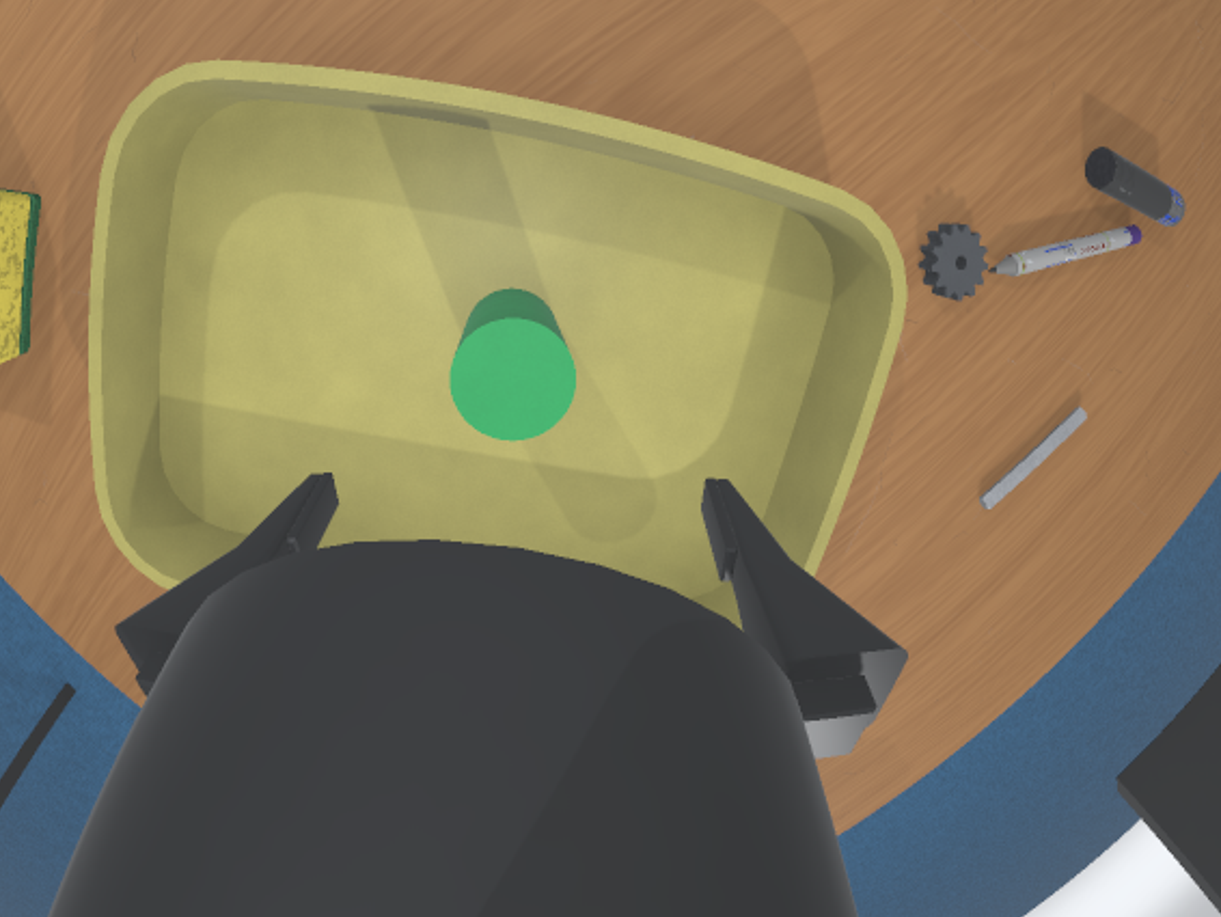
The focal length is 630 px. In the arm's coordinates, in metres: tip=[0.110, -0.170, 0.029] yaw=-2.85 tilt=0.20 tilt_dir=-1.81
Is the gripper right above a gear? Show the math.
Gear: pixel (954, 262)
Where the gripper would land: (512, 410)
Gap right in the image: about 0.169 m
Gap up in the image: about 0.042 m
Image right, in the arm's axes = (cos(yaw), sin(yaw)) = (cos(-2.85), sin(-2.85)) = (-0.958, -0.287)
Image up, in the arm's axes = (-sin(yaw), cos(yaw)) = (0.287, -0.958)
Move = gap right * image right + gap up * image up = 0.169 * (-0.958, -0.287) + 0.042 * (0.287, -0.958) = (-0.150, -0.089) m
New position = tip + move = (0.110, -0.170) + (-0.150, -0.089) = (-0.040, -0.259) m
Distance to move = sqrt((-0.150)^2 + (-0.089)^2) = 0.174 m
Lined up (within 0.02 m)? 0.174 >= 0.02, so no
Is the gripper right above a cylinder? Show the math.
Cylinder: pixel (512, 367)
Where the gripper would land: (512, 410)
Gap right in the image: about 0.000 m
Gap up in the image: about 0.011 m
Image right, in the arm's axes = (cos(yaw), sin(yaw)) = (cos(-2.85), sin(-2.85)) = (-0.958, -0.287)
Image up, in the arm's axes = (-sin(yaw), cos(yaw)) = (0.287, -0.958)
Move = gap right * image right + gap up * image up = 0.000 * (-0.958, -0.287) + 0.011 * (0.287, -0.958) = (0.003, -0.011) m
New position = tip + move = (0.110, -0.170) + (0.003, -0.011) = (0.113, -0.181) m
Distance to move = sqrt(0.003^2 + (-0.011)^2) = 0.011 m
Lined up (within 0.02 m)? 0.011 < 0.02, so yes
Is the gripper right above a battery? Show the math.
Battery: pixel (1133, 186)
Where the gripper would land: (512, 410)
Gap right in the image: about 0.275 m
Gap up in the image: about 0.092 m
Image right, in the arm's axes = (cos(yaw), sin(yaw)) = (cos(-2.85), sin(-2.85)) = (-0.958, -0.287)
Image up, in the arm's axes = (-sin(yaw), cos(yaw)) = (0.287, -0.958)
Move = gap right * image right + gap up * image up = 0.275 * (-0.958, -0.287) + 0.092 * (0.287, -0.958) = (-0.237, -0.167) m
New position = tip + move = (0.110, -0.170) + (-0.237, -0.167) = (-0.127, -0.337) m
Distance to move = sqrt((-0.237)^2 + (-0.167)^2) = 0.290 m
Lined up (within 0.02 m)? 0.290 >= 0.02, so no
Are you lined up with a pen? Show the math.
Pen: pixel (1066, 251)
Where the gripper would land: (512, 410)
Gap right in the image: about 0.239 m
Gap up in the image: about 0.055 m
Image right, in the arm's axes = (cos(yaw), sin(yaw)) = (cos(-2.85), sin(-2.85)) = (-0.958, -0.287)
Image up, in the arm's axes = (-sin(yaw), cos(yaw)) = (0.287, -0.958)
Move = gap right * image right + gap up * image up = 0.239 * (-0.958, -0.287) + 0.055 * (0.287, -0.958) = (-0.213, -0.121) m
New position = tip + move = (0.110, -0.170) + (-0.213, -0.121) = (-0.103, -0.291) m
Distance to move = sqrt((-0.213)^2 + (-0.121)^2) = 0.245 m
Lined up (within 0.02 m)? 0.245 >= 0.02, so no
